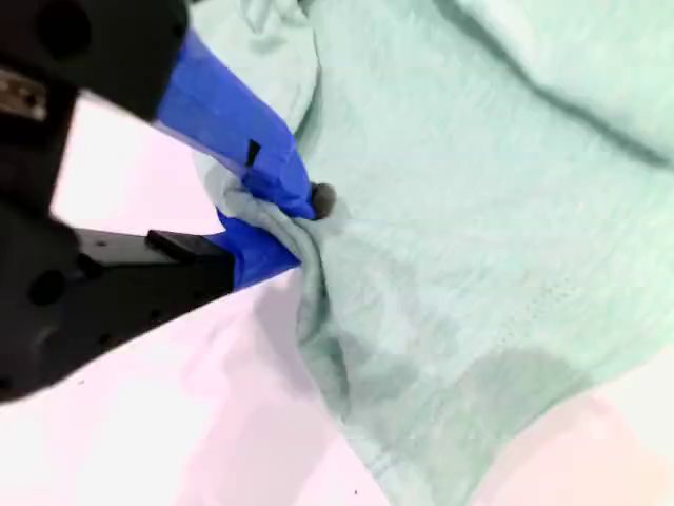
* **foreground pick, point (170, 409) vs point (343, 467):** Point (343, 467)
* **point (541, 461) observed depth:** 5.2 inches
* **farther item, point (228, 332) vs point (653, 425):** Point (228, 332)
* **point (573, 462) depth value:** 5.0 inches
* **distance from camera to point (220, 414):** 7.6 inches
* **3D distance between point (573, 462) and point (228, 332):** 5.4 inches
